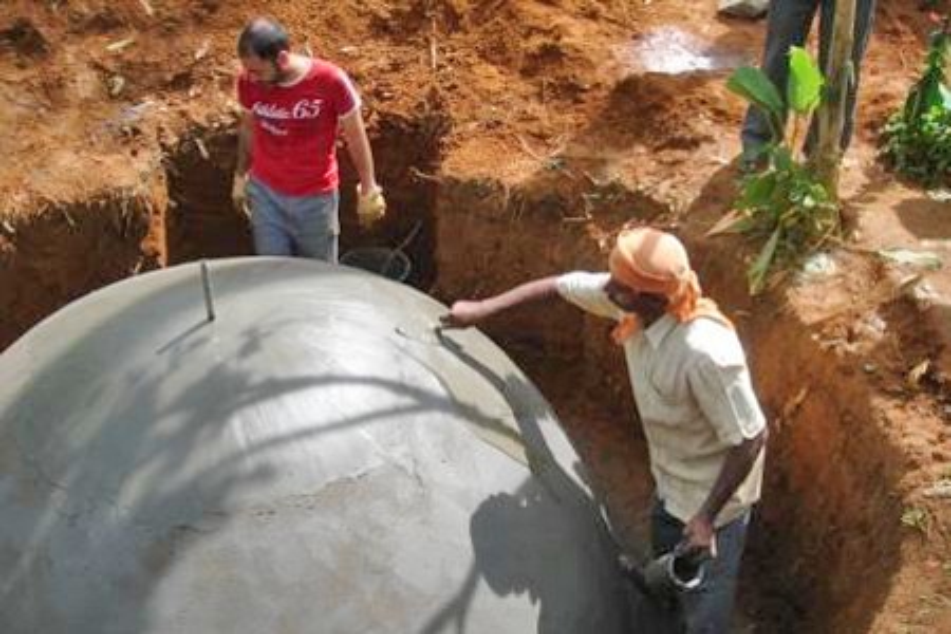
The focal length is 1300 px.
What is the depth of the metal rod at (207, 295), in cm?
434.8
